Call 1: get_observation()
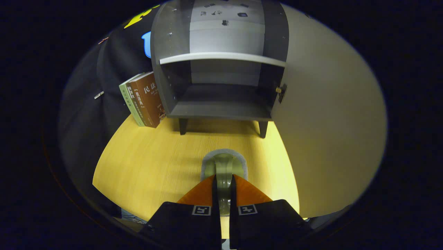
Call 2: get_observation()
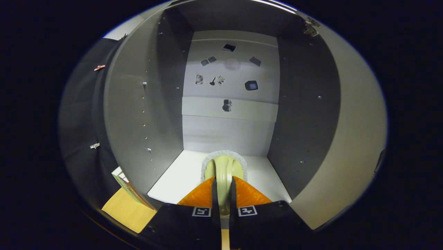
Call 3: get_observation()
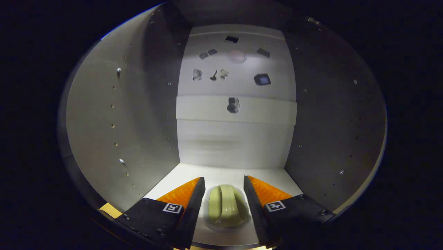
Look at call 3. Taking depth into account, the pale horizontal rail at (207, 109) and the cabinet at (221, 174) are 209 millimetres apart.
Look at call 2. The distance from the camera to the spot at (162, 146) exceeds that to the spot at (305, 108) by 61 millimetres.
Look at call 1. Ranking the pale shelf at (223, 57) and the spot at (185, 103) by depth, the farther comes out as the spot at (185, 103).
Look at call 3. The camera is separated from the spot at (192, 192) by 97 millimetres.
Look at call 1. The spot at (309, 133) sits 164 millimetres from the camera.
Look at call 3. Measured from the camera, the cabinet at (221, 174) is 301 millimetres away.
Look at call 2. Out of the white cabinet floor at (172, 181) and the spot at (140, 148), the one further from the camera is the white cabinet floor at (172, 181).
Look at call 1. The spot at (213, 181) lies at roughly 123 millimetres from the camera.
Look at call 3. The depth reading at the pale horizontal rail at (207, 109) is 302 millimetres.
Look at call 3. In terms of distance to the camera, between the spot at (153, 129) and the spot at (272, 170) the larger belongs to the spot at (272, 170).
